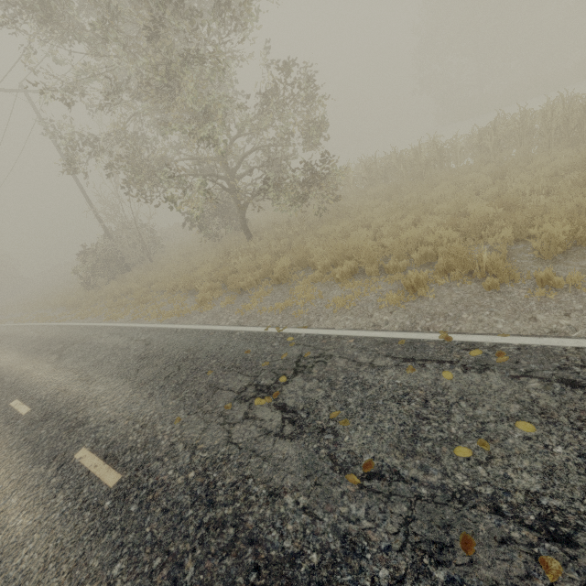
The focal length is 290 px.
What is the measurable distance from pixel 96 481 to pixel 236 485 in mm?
2419

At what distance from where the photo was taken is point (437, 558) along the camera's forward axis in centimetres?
225

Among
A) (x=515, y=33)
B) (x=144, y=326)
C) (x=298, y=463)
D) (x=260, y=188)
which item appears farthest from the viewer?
(x=515, y=33)

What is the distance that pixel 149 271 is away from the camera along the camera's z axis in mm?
18156

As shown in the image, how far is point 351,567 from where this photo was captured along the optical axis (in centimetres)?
239

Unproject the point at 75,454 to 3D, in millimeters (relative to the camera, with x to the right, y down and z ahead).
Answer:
(-3694, 2745, 4977)

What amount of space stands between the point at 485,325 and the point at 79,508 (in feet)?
20.8

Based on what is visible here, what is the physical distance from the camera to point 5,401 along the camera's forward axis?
8.20m

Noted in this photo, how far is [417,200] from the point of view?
1130cm

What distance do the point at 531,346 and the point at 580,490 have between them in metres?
1.82

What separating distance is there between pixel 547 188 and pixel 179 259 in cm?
1737

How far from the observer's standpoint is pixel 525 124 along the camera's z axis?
1138 centimetres

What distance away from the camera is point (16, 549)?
12.3ft

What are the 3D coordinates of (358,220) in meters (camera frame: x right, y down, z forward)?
(2.50, -2.78, 11.18)

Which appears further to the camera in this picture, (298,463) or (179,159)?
(179,159)

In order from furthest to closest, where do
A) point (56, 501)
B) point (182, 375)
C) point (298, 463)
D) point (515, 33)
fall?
point (515, 33), point (182, 375), point (56, 501), point (298, 463)

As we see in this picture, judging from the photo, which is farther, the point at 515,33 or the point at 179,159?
the point at 515,33

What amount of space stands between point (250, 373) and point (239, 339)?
1481 mm

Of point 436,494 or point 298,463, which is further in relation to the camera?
point 298,463

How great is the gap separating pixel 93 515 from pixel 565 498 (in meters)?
5.06

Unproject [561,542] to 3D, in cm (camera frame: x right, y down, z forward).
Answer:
(192, 178, 209)

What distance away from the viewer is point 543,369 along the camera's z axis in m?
3.36

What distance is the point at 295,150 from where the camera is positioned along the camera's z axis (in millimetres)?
16375
